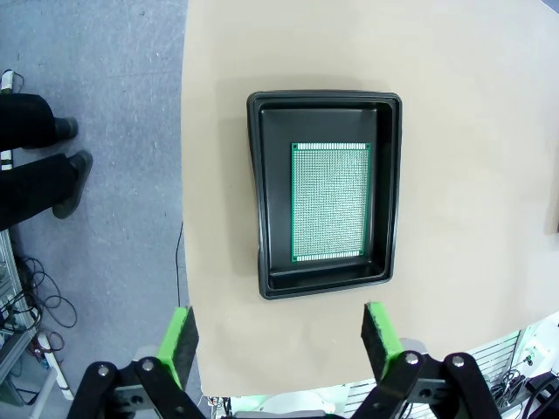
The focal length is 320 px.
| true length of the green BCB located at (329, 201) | 4.7 inches |
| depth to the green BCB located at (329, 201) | 12.1 inches |
